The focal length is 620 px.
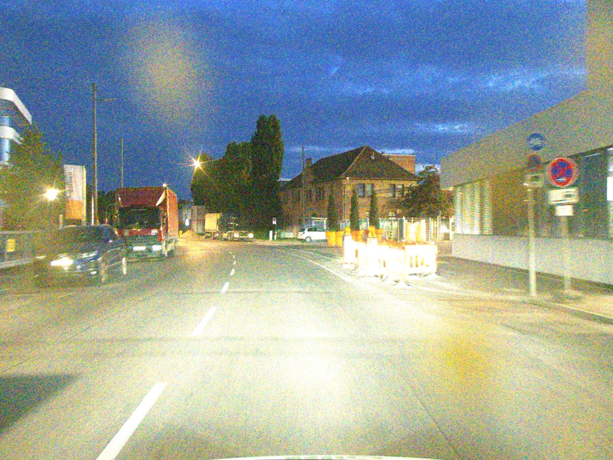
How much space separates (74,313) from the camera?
11.8 m

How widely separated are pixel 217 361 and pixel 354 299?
6667mm

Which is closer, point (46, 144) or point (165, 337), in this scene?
point (165, 337)

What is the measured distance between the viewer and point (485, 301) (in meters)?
13.5

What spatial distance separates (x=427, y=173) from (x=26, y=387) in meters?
65.2

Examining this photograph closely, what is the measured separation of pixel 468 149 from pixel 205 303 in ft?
63.8

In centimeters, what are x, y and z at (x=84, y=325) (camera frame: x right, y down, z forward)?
(-364, 149, 1010)

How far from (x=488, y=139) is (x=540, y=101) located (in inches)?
521

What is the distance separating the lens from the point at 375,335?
29.9 ft

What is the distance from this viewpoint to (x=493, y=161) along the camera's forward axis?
25.4 m

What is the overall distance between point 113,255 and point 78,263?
2.10 meters

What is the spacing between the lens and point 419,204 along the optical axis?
225ft

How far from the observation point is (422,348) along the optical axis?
8117mm

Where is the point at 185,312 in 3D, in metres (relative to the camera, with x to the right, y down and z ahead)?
(-2.23, 1.45, 11.38)

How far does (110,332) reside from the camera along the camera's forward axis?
932cm

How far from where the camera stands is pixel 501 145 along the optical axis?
80.0 feet

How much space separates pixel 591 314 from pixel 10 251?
20.6 m

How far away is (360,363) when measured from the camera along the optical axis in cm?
719

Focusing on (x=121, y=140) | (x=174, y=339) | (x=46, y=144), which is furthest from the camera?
(x=121, y=140)

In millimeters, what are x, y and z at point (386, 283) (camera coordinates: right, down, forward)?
(2389, 1506, 18444)

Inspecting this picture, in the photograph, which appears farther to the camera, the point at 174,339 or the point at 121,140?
the point at 121,140

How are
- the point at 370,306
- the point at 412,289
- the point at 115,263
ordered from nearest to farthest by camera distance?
the point at 370,306, the point at 412,289, the point at 115,263

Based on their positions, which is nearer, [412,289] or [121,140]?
[412,289]
